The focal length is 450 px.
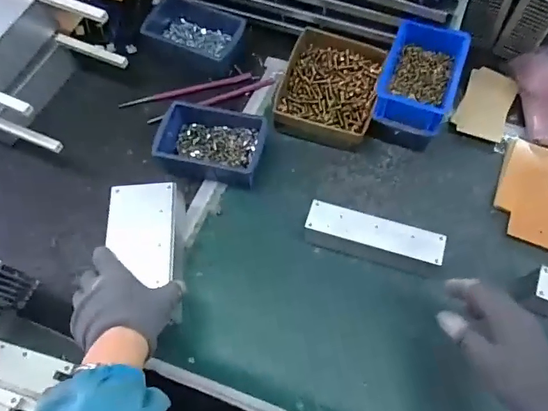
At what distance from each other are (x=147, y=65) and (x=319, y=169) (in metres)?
0.351

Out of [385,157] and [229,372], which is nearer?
[229,372]

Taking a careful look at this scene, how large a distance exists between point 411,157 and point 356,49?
0.196 m

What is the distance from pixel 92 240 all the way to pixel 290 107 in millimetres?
336

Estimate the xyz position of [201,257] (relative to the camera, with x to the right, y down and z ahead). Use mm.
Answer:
(-96, 70, 606)

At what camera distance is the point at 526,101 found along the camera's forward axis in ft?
2.140

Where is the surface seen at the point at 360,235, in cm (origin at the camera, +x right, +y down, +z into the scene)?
(10.7, 3.6, 54.0)

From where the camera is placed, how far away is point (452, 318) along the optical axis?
43.1 cm

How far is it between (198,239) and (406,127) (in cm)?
32.5

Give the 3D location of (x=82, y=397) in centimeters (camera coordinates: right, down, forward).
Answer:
(-14.3, 14.5, 34.3)

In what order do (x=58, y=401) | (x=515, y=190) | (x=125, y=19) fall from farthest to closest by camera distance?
(x=125, y=19)
(x=515, y=190)
(x=58, y=401)

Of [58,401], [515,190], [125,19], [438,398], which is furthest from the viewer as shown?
[125,19]

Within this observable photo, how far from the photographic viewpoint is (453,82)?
1.960 ft

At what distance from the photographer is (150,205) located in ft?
1.886

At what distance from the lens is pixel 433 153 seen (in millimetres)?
652

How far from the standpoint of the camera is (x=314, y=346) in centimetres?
59.7

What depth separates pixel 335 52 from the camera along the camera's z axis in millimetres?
707

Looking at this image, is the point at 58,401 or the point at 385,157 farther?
the point at 385,157

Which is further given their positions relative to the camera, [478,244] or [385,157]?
[385,157]

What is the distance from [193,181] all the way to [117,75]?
25.9cm

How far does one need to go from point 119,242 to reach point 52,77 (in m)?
0.334

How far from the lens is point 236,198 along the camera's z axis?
639 millimetres

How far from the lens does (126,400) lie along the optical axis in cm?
36.3
